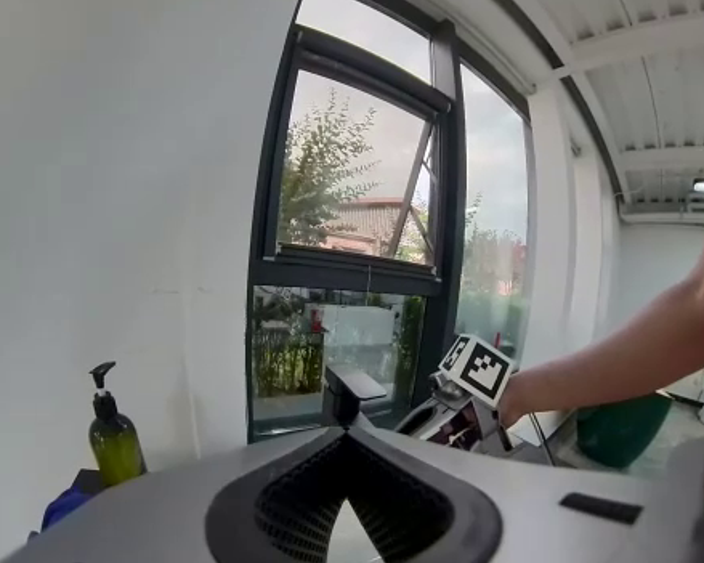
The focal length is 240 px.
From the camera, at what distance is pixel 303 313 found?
2.924ft

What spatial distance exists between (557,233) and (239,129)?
64.29 inches

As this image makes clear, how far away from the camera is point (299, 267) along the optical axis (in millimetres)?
696

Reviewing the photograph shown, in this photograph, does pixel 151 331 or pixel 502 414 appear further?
pixel 151 331

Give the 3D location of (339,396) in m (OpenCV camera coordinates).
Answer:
(-0.015, 0.142, 0.275)

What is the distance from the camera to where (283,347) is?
2.847 feet

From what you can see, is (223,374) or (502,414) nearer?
(502,414)

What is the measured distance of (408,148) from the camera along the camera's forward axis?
98.2 centimetres

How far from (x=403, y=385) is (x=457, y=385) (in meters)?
0.895

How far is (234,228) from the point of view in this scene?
0.372m

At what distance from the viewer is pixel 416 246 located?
99.8cm

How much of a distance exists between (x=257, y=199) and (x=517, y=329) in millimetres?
1909

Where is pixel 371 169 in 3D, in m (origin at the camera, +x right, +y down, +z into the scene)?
(0.074, -0.432, 0.901)

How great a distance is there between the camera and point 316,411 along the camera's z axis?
0.935m

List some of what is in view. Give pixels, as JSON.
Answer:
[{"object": "soap bottle", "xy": [116, 437]}]

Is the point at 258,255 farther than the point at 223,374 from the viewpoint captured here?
Yes

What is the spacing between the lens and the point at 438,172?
987 mm

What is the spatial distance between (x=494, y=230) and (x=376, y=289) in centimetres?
104.8
